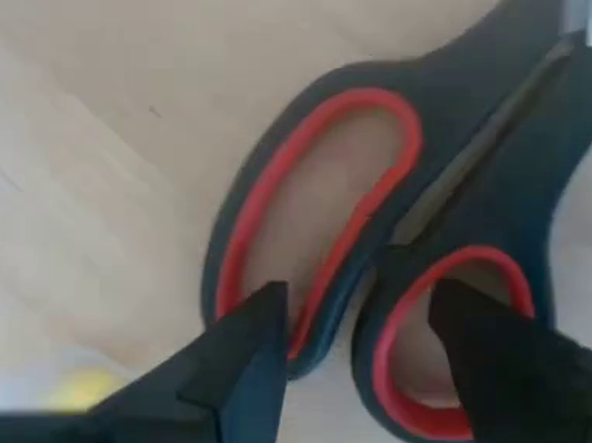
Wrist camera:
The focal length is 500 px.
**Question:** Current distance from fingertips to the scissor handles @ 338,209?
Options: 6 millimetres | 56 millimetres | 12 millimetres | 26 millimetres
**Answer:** 26 millimetres

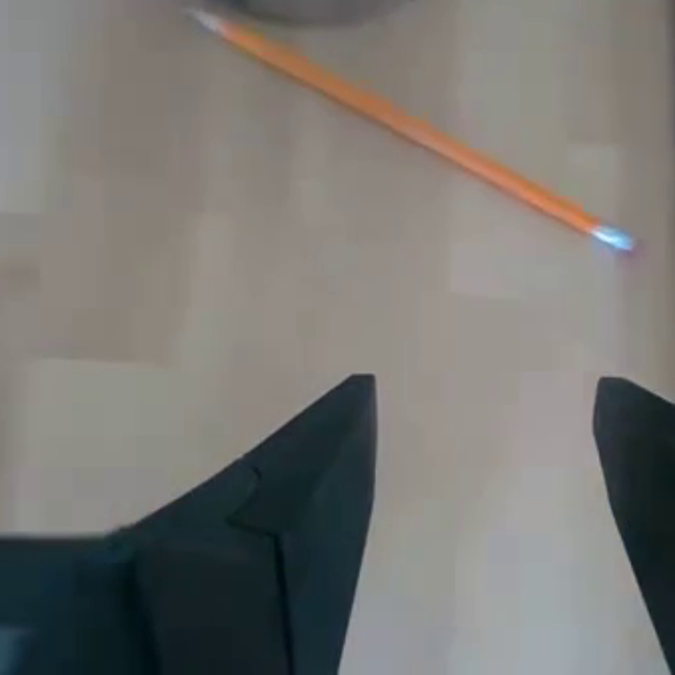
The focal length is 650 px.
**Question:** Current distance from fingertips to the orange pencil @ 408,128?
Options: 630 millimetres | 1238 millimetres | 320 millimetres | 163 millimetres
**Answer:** 163 millimetres

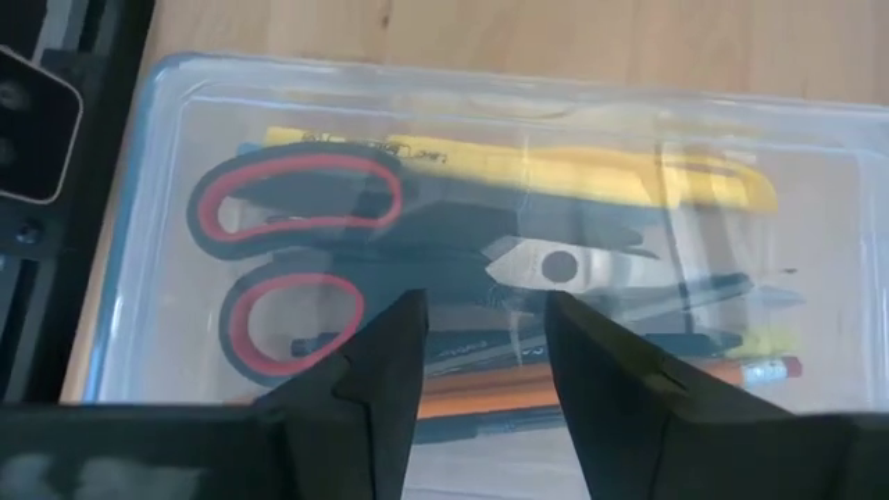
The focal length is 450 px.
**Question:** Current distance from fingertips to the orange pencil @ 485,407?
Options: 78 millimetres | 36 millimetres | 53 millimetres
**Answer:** 36 millimetres

